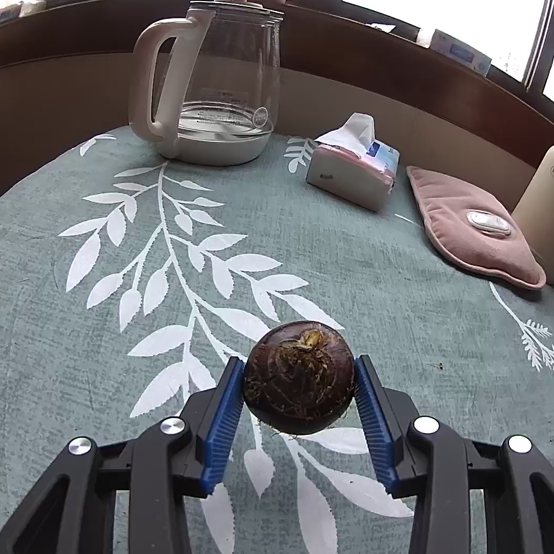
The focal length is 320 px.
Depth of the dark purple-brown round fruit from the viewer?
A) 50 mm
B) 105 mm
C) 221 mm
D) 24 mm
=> B
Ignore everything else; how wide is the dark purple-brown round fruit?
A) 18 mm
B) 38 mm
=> B
